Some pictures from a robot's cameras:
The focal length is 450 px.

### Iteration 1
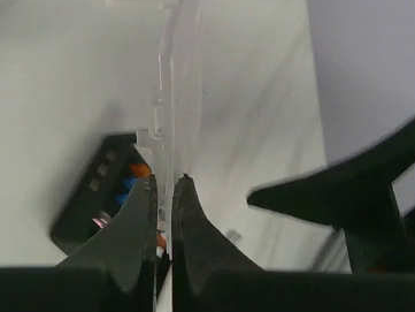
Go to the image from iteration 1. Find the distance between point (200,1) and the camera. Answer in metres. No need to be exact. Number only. 0.43

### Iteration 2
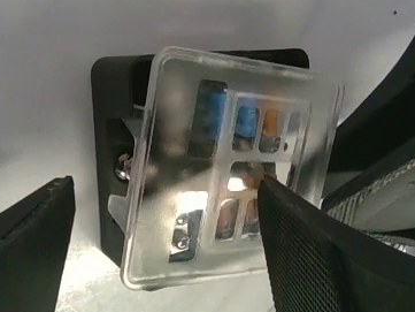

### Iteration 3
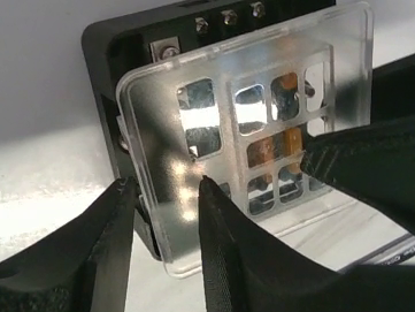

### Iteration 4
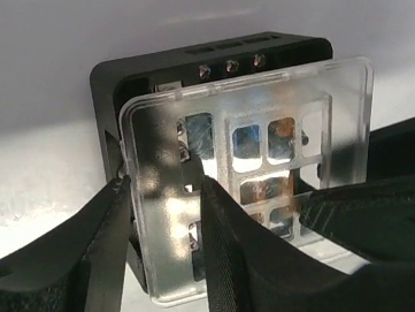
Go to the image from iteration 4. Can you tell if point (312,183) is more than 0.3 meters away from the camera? No.
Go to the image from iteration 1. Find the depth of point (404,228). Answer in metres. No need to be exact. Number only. 0.29

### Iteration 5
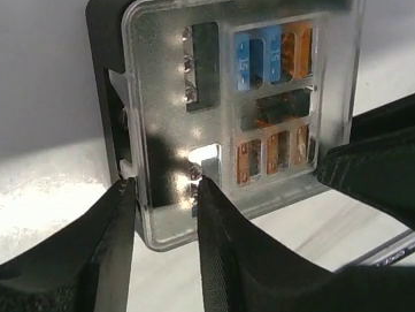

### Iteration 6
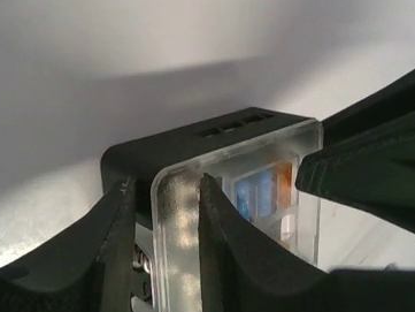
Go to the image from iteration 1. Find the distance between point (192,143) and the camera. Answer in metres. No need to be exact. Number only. 0.41
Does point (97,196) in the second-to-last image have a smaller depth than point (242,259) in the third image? No.
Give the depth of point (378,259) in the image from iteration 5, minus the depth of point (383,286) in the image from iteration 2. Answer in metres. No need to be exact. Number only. 0.22
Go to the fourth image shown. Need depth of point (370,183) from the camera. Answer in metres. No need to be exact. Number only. 0.16
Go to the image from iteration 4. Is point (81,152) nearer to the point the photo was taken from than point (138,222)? No.
